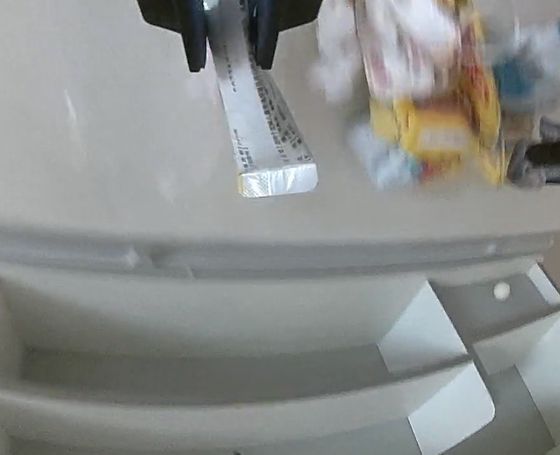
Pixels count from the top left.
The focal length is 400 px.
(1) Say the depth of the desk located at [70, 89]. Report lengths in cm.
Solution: 20.8 cm
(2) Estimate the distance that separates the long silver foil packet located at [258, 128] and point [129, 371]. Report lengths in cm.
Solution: 39.4 cm
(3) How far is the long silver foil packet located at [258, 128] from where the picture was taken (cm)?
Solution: 11.5 cm
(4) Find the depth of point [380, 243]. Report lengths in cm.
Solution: 38.4 cm
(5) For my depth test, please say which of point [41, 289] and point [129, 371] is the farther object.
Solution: point [129, 371]
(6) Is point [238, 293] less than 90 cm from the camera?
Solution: yes
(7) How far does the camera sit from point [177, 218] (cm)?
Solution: 29.9 cm
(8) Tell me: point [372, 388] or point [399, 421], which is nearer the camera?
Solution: point [372, 388]
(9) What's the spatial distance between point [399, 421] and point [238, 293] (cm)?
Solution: 28.0 cm
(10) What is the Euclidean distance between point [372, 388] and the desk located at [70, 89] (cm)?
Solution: 34.0 cm
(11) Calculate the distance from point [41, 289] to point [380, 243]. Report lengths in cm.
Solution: 32.7 cm
